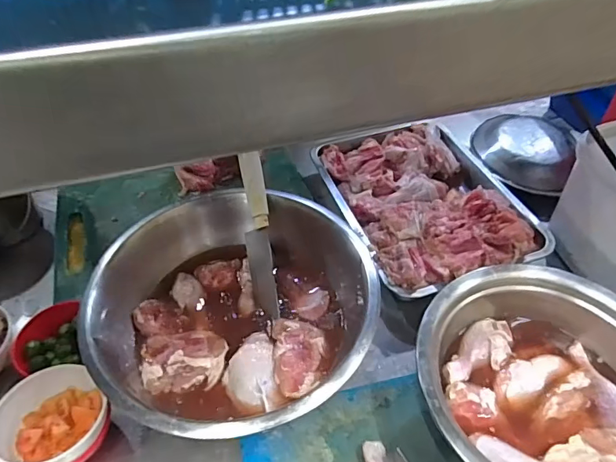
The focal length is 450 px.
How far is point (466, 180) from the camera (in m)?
0.677
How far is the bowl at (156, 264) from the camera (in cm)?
52.1
